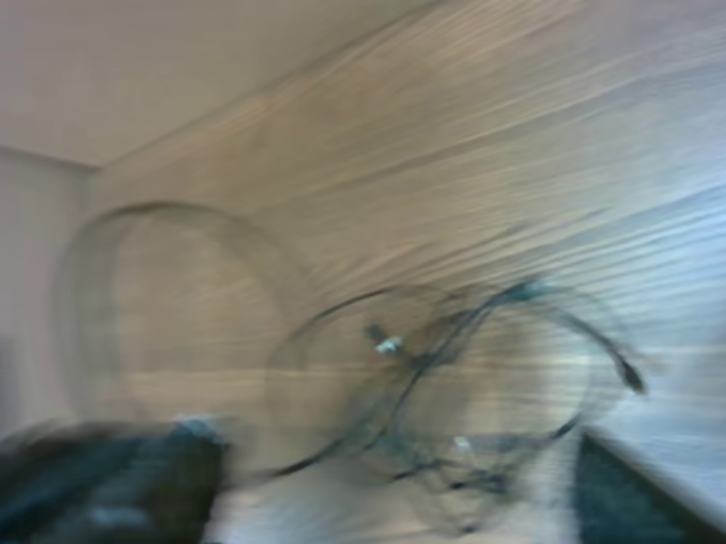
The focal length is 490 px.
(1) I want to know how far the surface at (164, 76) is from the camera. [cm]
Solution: About 65.1 centimeters from the camera.
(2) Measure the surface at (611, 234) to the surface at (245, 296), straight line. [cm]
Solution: approx 46.8 centimeters
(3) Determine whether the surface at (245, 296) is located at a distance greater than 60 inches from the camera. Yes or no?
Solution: no
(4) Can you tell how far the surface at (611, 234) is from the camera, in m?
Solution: Maybe 0.395 meters.
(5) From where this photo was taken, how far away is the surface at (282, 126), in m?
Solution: Depth: 0.655 meters.
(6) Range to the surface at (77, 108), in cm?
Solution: Estimated at 72.3 centimeters.
